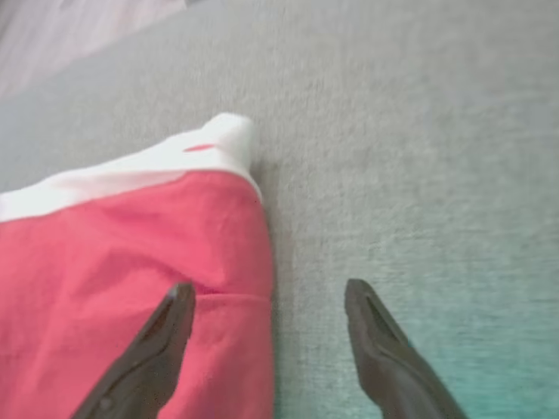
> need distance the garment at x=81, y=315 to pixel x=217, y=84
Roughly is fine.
14 cm
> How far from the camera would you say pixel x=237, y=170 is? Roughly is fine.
13 cm
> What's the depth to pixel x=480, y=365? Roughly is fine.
10 cm
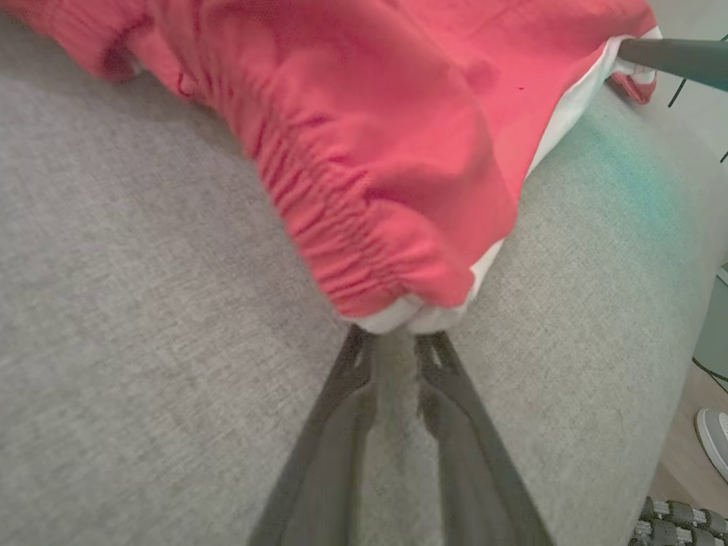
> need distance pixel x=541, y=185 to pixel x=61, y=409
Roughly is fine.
21 cm
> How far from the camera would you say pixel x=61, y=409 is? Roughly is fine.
8 cm
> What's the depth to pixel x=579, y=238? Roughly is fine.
18 cm
